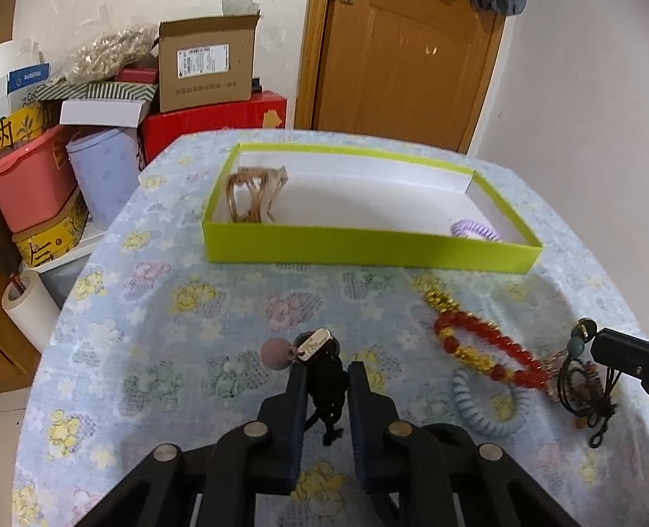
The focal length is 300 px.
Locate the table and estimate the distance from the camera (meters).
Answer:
(146, 330), 0.148 meters

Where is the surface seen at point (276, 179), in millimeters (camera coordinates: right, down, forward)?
(-37, -65, 224)

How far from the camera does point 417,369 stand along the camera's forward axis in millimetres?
152

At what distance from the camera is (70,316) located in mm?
144

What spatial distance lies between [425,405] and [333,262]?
111 mm

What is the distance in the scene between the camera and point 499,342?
16.9cm

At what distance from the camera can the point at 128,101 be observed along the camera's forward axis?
47.8 centimetres

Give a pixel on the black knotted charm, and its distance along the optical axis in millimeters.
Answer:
(327, 395), 115 millimeters

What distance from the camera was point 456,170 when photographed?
32.2 cm

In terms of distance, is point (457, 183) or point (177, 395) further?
point (457, 183)

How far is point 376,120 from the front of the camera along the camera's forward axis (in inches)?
40.62

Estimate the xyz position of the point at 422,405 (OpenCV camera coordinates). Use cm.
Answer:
(5.1, 7.3, 13.6)

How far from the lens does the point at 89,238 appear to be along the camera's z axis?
0.59m

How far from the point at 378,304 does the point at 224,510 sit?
15.3cm

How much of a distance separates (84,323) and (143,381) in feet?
0.22

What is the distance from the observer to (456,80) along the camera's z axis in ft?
3.37

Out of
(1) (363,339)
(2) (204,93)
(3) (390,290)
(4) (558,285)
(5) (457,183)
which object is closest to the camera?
(1) (363,339)

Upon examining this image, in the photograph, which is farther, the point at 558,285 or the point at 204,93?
the point at 204,93

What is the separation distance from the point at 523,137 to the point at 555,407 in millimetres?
1410
